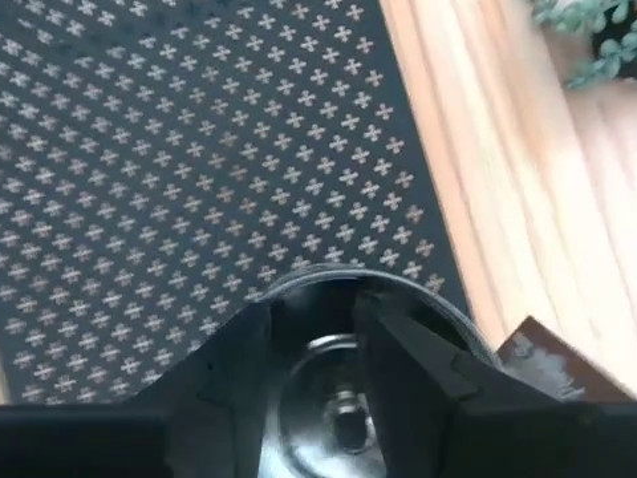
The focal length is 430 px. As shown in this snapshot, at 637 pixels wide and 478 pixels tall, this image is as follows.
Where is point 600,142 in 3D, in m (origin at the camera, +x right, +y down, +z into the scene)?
(0.215, -0.074, 0.352)

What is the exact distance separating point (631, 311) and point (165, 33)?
1.232 ft

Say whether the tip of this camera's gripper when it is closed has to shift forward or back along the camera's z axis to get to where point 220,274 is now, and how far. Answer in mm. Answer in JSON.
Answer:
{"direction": "forward", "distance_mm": 82}

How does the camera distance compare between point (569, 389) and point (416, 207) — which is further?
point (569, 389)

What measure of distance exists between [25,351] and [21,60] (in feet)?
0.449

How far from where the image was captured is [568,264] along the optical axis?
0.347 meters

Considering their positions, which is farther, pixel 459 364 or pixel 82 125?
pixel 82 125

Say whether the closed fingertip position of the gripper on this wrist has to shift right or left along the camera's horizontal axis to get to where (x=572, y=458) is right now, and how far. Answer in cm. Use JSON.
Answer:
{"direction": "right", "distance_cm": 2.4}

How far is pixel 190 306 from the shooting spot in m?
0.190

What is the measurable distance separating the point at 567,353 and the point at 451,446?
333 mm

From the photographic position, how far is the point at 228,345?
74 mm

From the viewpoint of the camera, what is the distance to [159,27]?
0.196 meters

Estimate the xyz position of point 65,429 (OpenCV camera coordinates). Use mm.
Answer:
(-20, 15, 33)

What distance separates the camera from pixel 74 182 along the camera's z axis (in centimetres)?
18.8

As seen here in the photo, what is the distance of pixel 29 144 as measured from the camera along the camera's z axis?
7.37 inches

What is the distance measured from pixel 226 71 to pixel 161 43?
0.034 meters

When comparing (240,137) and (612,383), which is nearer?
(240,137)

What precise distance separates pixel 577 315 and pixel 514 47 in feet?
0.697

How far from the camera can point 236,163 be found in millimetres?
194

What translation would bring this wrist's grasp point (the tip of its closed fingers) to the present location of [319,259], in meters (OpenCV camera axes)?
(0.001, -0.010, 0.084)

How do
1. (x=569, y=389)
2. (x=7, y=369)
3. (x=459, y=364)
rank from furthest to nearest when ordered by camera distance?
(x=569, y=389) → (x=7, y=369) → (x=459, y=364)

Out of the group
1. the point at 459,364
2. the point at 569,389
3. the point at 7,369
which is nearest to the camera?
the point at 459,364

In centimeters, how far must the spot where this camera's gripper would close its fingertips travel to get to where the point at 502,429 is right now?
6.1

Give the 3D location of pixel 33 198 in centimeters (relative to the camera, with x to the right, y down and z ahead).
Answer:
(-13.2, -1.9, 18.7)

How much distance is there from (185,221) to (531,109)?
290 mm

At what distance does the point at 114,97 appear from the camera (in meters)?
0.191

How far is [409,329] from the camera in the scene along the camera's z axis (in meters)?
0.087
